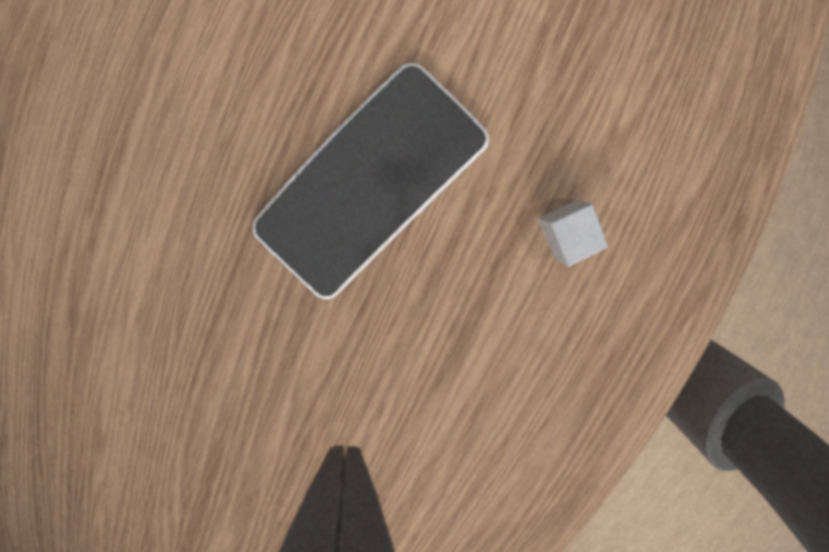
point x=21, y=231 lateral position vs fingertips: left 28.6 cm
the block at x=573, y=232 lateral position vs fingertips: right 11.8 cm
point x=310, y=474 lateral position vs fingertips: left 5.2 cm
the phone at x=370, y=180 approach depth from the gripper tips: 19.8 cm
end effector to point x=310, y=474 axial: 13.3 cm
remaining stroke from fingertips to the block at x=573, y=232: 16.6 cm
